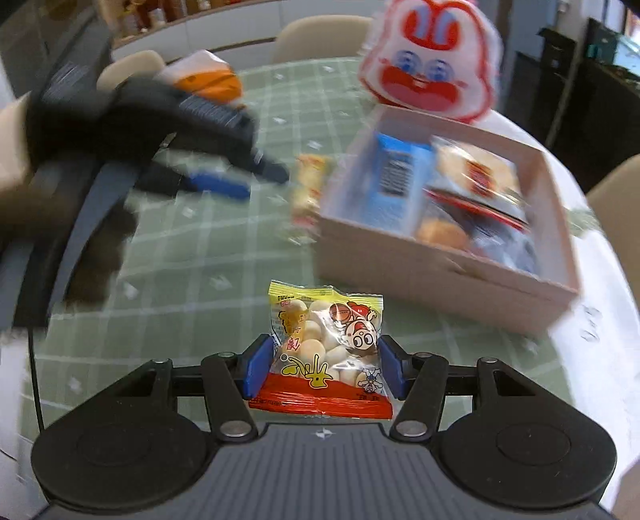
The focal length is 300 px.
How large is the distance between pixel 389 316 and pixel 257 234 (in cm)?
14.3

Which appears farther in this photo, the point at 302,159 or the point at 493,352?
the point at 302,159

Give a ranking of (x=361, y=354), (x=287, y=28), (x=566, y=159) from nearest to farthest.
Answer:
(x=361, y=354)
(x=287, y=28)
(x=566, y=159)

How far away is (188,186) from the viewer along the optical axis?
0.214 meters

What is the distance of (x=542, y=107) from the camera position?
148.3cm

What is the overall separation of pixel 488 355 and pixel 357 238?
0.434ft

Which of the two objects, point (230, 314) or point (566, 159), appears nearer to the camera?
point (230, 314)

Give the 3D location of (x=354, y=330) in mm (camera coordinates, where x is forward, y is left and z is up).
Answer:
(135, -14, -27)

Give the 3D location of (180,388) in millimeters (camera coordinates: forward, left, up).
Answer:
(81, 45, -37)

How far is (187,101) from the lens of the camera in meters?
0.121

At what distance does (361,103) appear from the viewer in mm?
437

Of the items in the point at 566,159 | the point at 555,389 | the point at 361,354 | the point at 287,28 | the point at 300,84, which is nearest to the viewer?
the point at 361,354

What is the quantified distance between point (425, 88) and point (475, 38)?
0.374 ft

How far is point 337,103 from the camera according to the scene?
0.441 m

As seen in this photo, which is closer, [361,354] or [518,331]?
[361,354]

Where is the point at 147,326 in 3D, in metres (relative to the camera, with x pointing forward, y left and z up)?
(0.223, 0.153, -0.048)

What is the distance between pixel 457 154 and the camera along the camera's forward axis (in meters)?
0.231

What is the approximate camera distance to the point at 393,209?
0.790 feet

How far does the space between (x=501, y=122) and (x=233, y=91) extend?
0.450 m

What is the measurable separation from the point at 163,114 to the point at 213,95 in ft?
1.289

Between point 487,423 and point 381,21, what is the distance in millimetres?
487

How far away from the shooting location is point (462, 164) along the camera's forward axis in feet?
0.727

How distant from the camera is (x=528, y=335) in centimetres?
19.5
